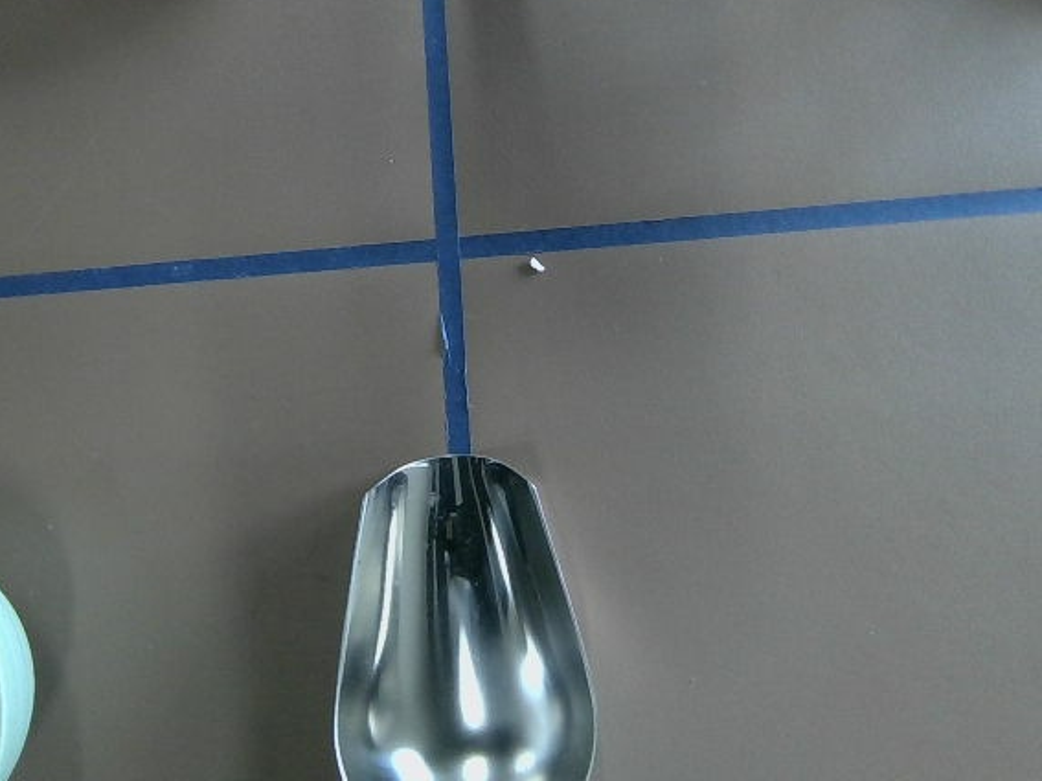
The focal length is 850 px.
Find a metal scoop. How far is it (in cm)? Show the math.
Position in the image: (464, 675)
Endpoints: (346, 618), (572, 618)
Size in the image = 572 − 346 = 226 px
Real size ≈ 8.9 cm
Distance from the camera = focal length × real size ÷ size in the image = 850 × 8.9 ÷ 226 = 33.5 cm
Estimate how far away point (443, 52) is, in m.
0.379
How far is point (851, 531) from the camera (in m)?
0.344
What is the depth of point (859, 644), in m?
0.340
